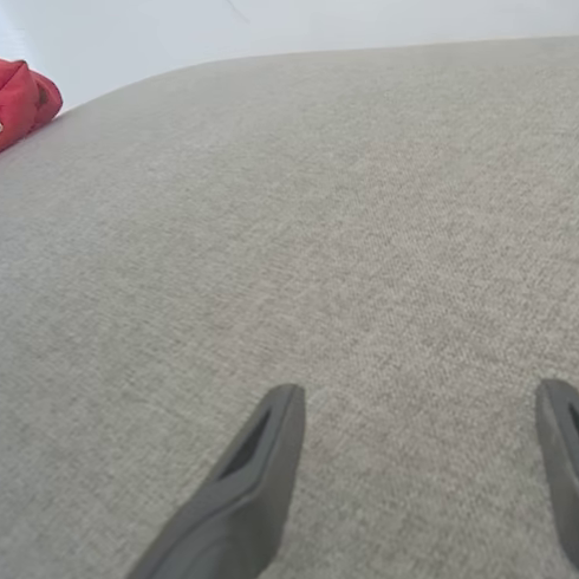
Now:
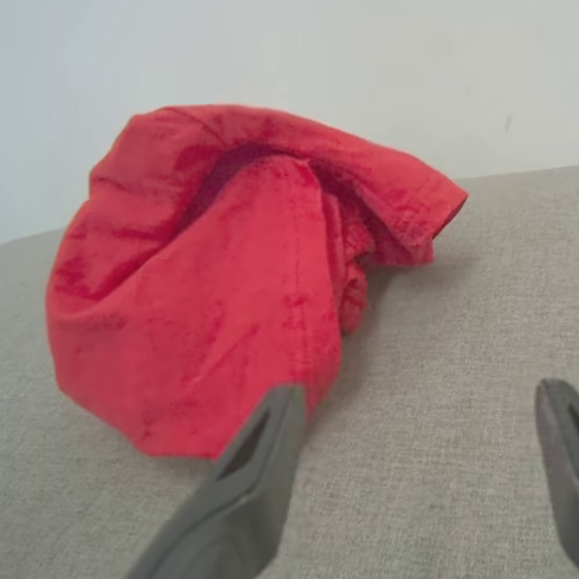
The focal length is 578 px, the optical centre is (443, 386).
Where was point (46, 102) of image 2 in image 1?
out of view
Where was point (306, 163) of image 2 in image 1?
out of view
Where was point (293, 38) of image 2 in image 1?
out of view
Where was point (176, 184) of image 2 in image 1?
out of view
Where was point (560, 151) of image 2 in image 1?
out of view
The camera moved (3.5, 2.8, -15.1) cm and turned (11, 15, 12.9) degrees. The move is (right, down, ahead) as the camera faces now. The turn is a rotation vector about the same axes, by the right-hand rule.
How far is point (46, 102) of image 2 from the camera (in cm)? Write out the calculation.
In image 1: out of view, so can't triangulate
Depth by eye ≈ 66.5 cm
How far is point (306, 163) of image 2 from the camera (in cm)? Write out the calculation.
In image 1: out of view, so can't triangulate
Depth by eye ≈ 25.4 cm
